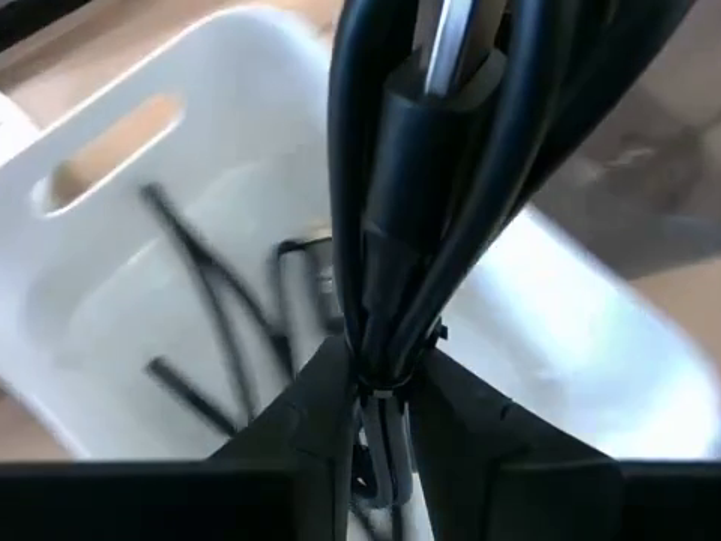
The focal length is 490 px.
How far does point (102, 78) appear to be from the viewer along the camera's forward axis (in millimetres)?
233

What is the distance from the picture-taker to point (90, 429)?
0.514 feet

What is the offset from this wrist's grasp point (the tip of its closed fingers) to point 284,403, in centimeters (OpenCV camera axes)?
(-1.6, 0.0, -3.5)

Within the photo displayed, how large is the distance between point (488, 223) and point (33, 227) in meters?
0.15

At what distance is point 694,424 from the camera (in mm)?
147

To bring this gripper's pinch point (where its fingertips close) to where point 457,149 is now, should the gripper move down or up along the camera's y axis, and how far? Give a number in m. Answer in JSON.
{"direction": "up", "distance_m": 0.035}

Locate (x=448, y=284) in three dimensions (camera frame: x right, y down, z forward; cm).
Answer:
(1.3, 0.2, 7.4)

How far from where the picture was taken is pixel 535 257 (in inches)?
6.34

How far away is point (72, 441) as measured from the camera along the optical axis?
0.453 feet

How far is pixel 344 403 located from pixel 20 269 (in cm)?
13.6

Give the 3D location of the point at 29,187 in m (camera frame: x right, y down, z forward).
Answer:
(-0.100, -0.025, 0.141)

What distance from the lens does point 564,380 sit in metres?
0.19

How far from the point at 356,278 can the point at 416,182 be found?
21 millimetres

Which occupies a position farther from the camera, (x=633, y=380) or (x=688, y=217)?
(x=688, y=217)

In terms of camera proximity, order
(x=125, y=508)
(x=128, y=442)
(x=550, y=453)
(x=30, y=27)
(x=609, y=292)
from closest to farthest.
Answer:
(x=125, y=508)
(x=550, y=453)
(x=609, y=292)
(x=128, y=442)
(x=30, y=27)

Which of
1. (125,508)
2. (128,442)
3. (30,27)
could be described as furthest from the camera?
(30,27)

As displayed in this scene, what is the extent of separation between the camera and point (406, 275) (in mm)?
74

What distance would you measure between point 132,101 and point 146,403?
0.371 feet

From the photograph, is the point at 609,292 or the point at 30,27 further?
the point at 30,27

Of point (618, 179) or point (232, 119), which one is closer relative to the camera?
point (232, 119)

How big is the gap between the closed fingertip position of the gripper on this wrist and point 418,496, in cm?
10.2

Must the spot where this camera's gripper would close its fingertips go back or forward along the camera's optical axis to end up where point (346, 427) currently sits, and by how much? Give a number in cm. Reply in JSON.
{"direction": "back", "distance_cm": 3.7}

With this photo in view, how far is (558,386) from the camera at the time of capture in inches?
7.65

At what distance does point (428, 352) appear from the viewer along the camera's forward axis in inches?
3.78

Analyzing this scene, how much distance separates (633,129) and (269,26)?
207mm

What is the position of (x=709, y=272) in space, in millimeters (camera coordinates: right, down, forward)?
(173, 1, 248)

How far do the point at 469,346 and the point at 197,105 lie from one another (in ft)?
0.48
